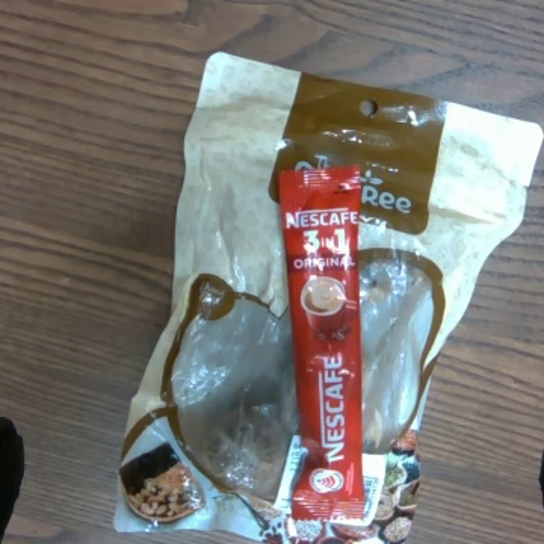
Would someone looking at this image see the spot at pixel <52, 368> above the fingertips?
Yes.

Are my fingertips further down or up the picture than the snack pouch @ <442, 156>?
In the picture, the fingertips appear further down.

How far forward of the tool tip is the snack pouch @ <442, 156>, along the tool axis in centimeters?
14.7 cm along the approach axis.

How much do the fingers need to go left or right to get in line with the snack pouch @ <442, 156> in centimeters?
7.5 cm right or so.

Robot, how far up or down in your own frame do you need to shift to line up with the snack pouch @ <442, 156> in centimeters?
Estimate: 2.3 cm up.

